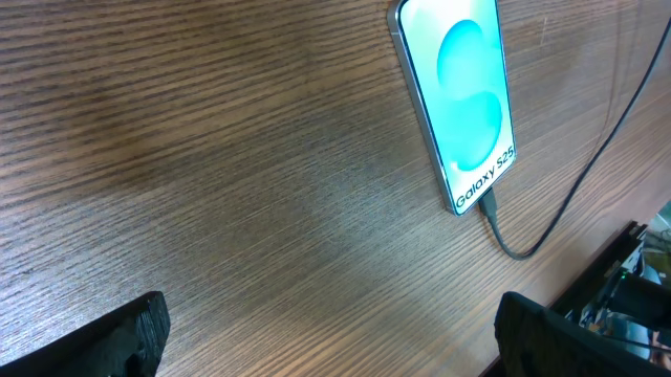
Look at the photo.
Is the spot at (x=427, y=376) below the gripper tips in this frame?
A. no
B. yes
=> B
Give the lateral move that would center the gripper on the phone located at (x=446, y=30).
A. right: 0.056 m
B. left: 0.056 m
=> A
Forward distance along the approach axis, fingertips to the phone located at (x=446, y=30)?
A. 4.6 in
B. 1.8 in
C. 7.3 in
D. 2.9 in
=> A
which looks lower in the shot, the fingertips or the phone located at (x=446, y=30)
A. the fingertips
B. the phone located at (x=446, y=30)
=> A
